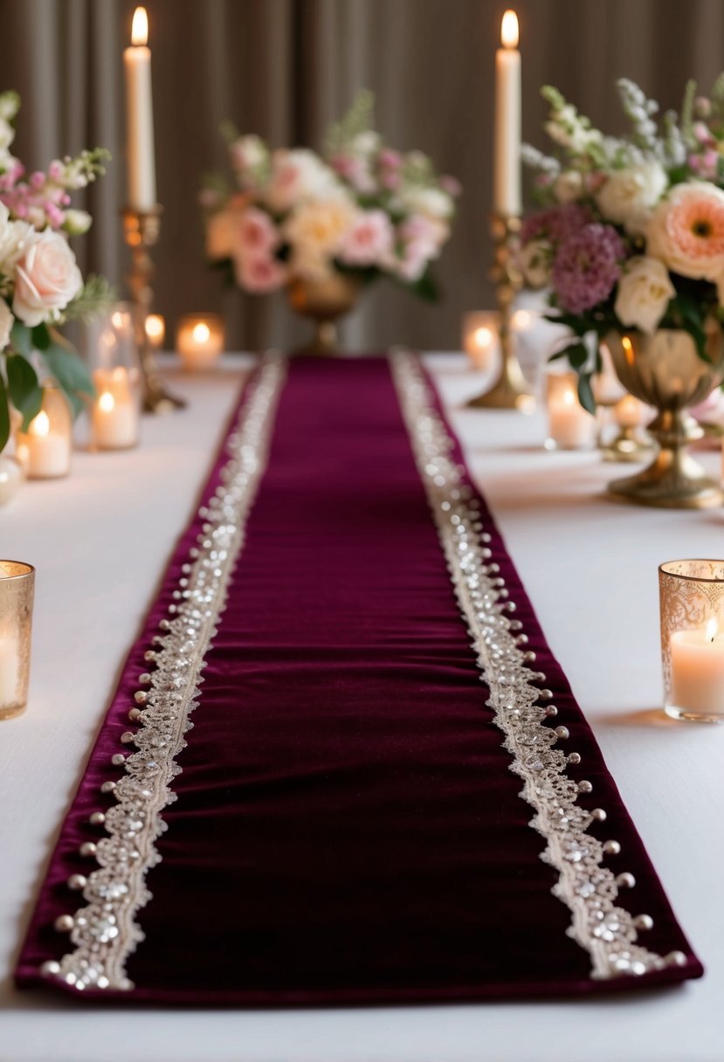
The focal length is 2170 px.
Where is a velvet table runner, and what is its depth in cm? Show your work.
Location: (346, 747)
Endpoints: (309, 359), (368, 1002)
Apparent span = sqrt((368 - 309)**2 + (1002 - 359)**2) = 646 px
Physical span ~ 52.7 cm
Depth = focal length * physical span / apparent span = 2170 * 52.7 / 646 = 177.0 cm
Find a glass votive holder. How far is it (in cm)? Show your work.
Location: (113, 379)
Endpoints: (113, 307), (117, 449)
Apparent span = sqrt((117 - 113)**2 + (449 - 307)**2) = 142 px
Physical span ~ 18.2 cm
Depth = focal length * physical span / apparent span = 2170 * 18.2 / 142 = 278.1 cm
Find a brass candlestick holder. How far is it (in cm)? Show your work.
Location: (142, 304)
Endpoints: (136, 210), (157, 412)
Apparent span = sqrt((157 - 136)**2 + (412 - 210)**2) = 203 px
Physical span ~ 28.5 cm
Depth = focal length * physical span / apparent span = 2170 * 28.5 / 203 = 304.7 cm
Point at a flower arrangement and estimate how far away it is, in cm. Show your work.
Location: (328, 210)
Endpoints: (205, 212), (453, 206)
Apparent span = sqrt((453 - 205)**2 + (212 - 206)**2) = 248 px
Physical span ~ 40.4 cm
Depth = focal length * physical span / apparent span = 2170 * 40.4 / 248 = 353.5 cm
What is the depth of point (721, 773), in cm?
177.4
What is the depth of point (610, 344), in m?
2.427
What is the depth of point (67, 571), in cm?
219.4
